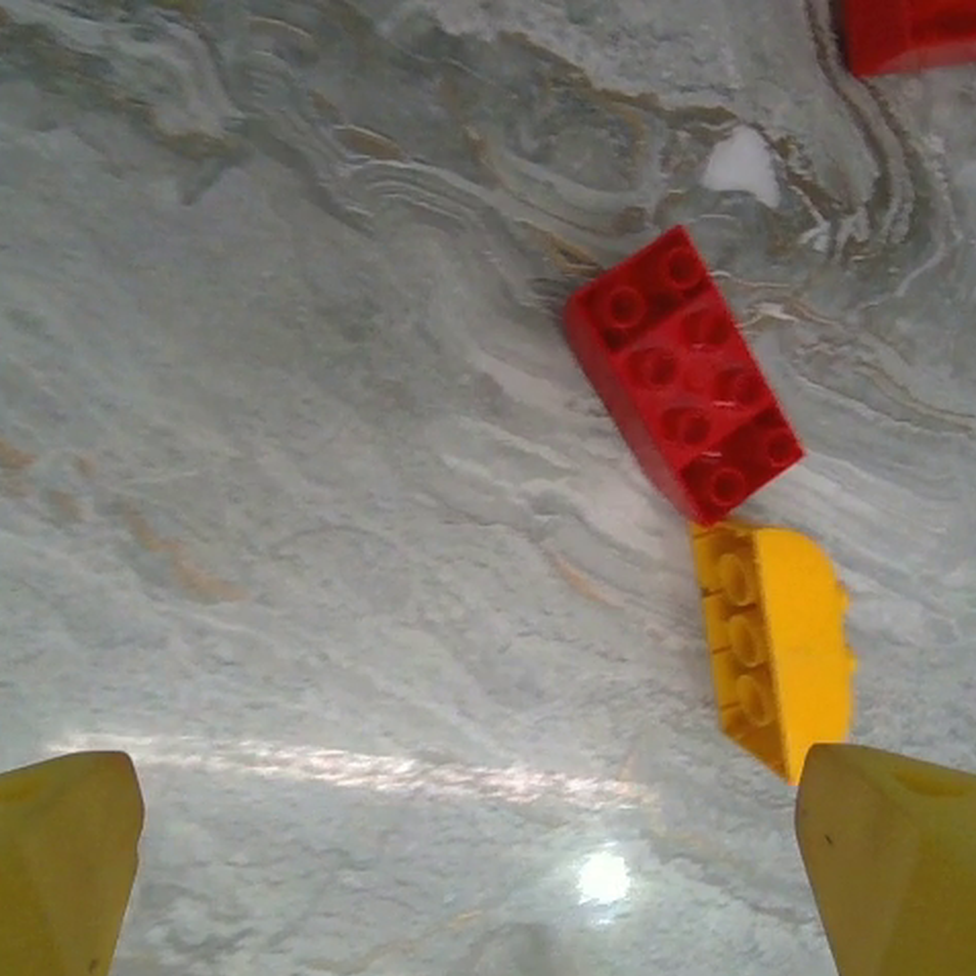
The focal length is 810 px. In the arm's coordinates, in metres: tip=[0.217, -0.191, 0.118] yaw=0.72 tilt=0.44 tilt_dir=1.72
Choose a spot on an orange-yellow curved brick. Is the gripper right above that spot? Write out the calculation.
Orange-yellow curved brick: pixel (774, 594)
Spot straight below the gripper: (357, 605)
Gap right in the picture ≈ 0.090 m
Gap up in the picture ≈ 0.005 m
Picture right, in the arm's axes = (cos(yaw), sin(yaw)) = (cos(0.72), sin(0.72)) = (0.752, 0.659)
Picture up, in the arm's axes = (-sin(yaw), cos(yaw)) = (-0.659, 0.752)
Move = gap right × picture right + gap up × picture up = 0.090 × (0.752, 0.659) + 0.005 × (-0.659, 0.752) = (0.064, 0.063) m
New position = tip + move = (0.217, -0.191) + (0.064, 0.063) = (0.281, -0.128) m
Length of the move = √(0.064² + 0.063²) = 0.090 m
Lined up (within 0.02 m)? 0.090 ≥ 0.02, so no
